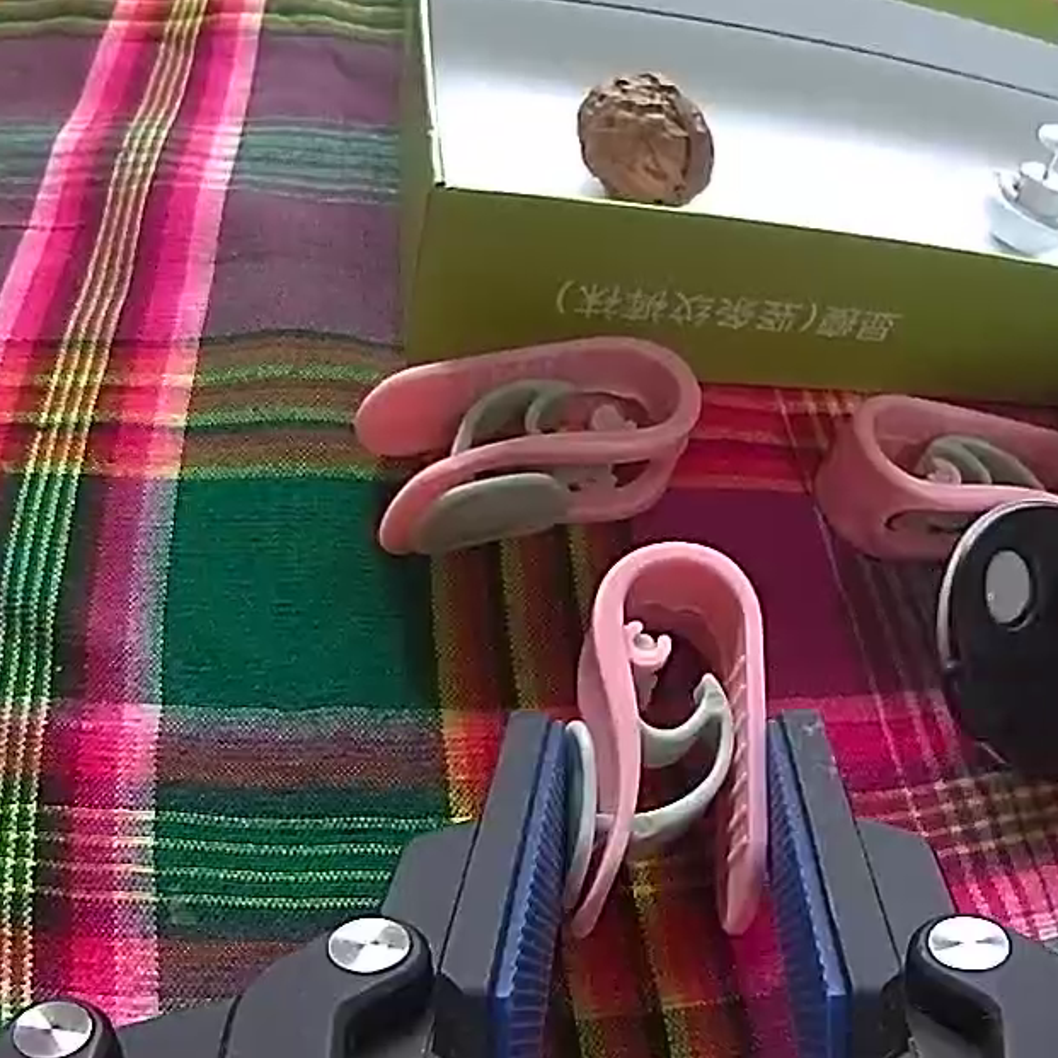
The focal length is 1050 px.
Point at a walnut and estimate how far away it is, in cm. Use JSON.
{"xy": [646, 138], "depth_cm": 18.9}
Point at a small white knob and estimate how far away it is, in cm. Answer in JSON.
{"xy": [1038, 189], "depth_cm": 22.8}
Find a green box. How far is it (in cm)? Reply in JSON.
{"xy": [833, 317], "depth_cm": 17.2}
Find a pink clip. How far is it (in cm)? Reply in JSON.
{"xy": [672, 718], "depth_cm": 12.9}
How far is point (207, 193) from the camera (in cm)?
17.8
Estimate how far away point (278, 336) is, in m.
0.16
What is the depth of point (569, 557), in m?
0.15
